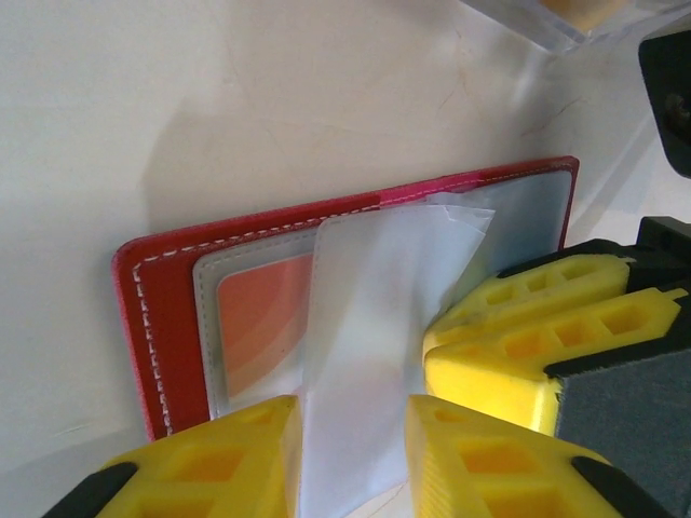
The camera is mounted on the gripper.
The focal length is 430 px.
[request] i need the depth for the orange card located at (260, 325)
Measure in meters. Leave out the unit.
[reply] 0.091
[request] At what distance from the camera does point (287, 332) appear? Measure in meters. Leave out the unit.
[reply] 0.097
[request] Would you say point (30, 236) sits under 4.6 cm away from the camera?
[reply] No
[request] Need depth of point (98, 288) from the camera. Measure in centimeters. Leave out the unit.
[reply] 7.2
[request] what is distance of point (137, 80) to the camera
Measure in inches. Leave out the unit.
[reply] 2.6
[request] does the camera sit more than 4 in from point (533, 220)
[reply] Yes
